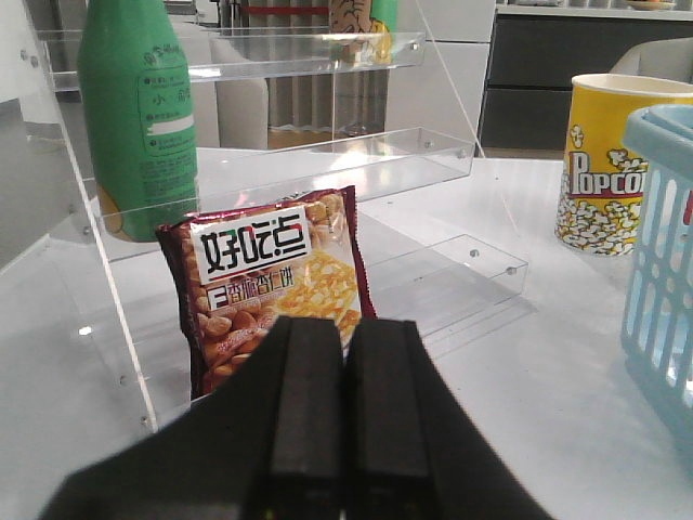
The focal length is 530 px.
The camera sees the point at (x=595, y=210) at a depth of 22 inches.
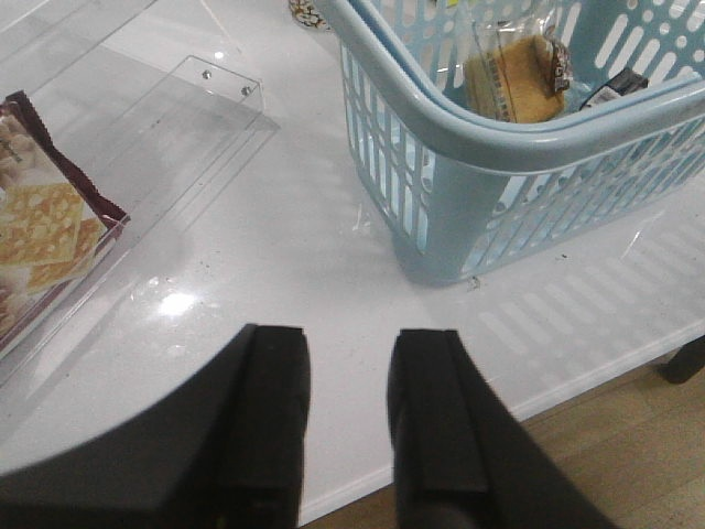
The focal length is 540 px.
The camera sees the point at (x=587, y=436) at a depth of 41 inches.
